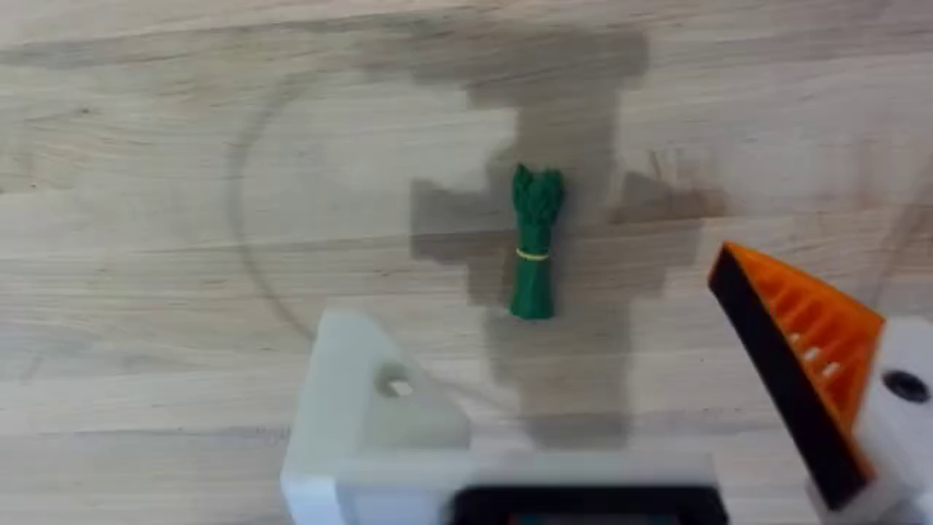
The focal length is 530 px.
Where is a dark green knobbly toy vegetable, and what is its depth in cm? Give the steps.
Pixel: (535, 188)
Opposite edges: (536, 318), (538, 174)
Span in pixels = √((538 - 536)² + (318 - 174)²) = 144 px
Physical span ≈ 9.4 cm
Distance = focal length · physical span / span in pixels = 530 · 9.4 / 144 = 34.6 cm
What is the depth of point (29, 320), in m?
0.384
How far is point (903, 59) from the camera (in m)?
0.330
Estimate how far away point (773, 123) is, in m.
0.339
